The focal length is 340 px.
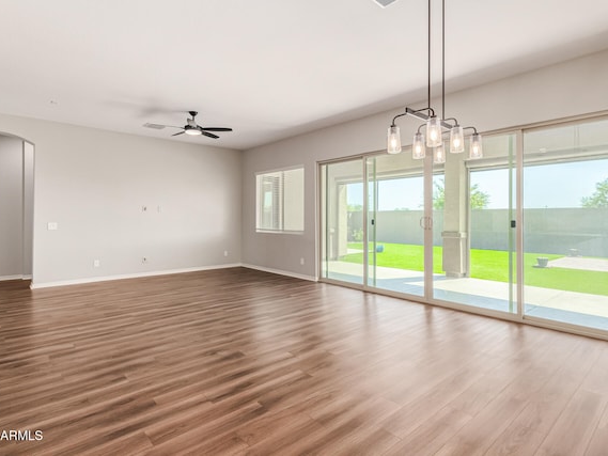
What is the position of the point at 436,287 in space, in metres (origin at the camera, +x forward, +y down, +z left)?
(4.90, 0.88, -1.94)

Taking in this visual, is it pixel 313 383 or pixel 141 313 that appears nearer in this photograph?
pixel 313 383

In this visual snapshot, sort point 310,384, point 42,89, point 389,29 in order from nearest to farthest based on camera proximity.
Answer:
point 310,384 < point 389,29 < point 42,89

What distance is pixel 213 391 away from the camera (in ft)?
7.90

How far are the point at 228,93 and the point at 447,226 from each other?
3.66 m

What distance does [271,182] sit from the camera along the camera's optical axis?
800cm

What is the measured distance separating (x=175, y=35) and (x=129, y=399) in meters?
3.15

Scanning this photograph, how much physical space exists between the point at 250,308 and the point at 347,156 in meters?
3.20

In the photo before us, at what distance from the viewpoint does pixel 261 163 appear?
817 cm

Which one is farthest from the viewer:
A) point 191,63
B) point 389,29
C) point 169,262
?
point 169,262

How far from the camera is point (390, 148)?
2.80 m

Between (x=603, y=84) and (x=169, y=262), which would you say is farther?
(x=169, y=262)

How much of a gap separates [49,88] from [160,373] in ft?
13.8

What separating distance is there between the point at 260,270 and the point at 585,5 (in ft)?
22.8

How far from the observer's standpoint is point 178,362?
2.92 m

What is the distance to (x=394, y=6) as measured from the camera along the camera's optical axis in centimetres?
276

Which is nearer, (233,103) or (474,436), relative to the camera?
(474,436)

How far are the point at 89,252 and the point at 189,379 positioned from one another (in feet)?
17.3

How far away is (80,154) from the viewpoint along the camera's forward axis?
6506 millimetres

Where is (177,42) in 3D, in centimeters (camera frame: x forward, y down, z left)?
(336, -184, 125)

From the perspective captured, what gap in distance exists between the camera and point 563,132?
12.4ft

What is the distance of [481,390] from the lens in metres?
2.40

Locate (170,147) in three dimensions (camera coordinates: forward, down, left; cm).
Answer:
(764, -181, 301)
